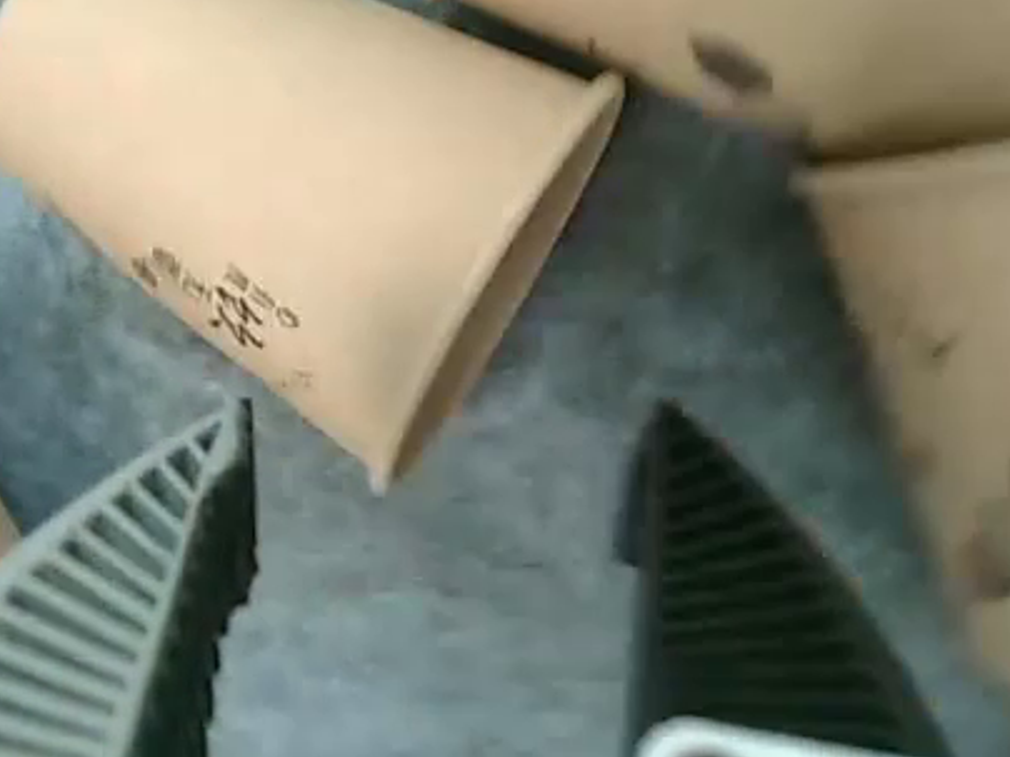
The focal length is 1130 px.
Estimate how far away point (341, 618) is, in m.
0.217
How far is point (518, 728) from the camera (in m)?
0.215
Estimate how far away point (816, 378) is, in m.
0.209
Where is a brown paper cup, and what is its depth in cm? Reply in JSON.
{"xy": [328, 176], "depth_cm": 14.5}
